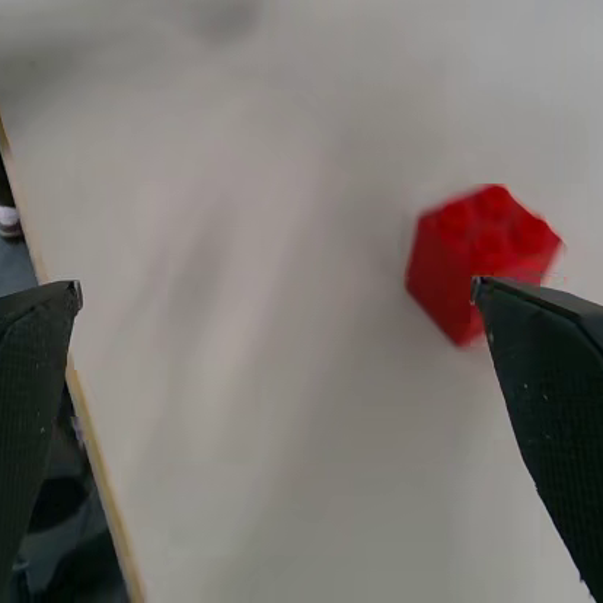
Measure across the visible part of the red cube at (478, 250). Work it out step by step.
Actual size ~ 4.8 cm
Edges: (419, 303), (526, 209)
Size in the image = sqrt((526 - 419)**2 + (303 - 209)**2) = 142 px
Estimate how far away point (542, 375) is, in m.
0.08
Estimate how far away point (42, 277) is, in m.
0.23
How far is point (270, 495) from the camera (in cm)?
17.0
